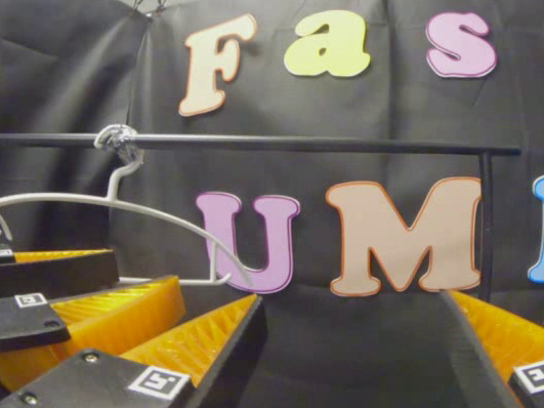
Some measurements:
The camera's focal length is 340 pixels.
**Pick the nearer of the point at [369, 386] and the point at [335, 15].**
point at [369, 386]

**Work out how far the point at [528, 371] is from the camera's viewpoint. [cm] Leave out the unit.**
5.7

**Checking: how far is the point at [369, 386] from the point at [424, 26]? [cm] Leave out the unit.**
111.7

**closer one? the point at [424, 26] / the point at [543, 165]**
point at [543, 165]

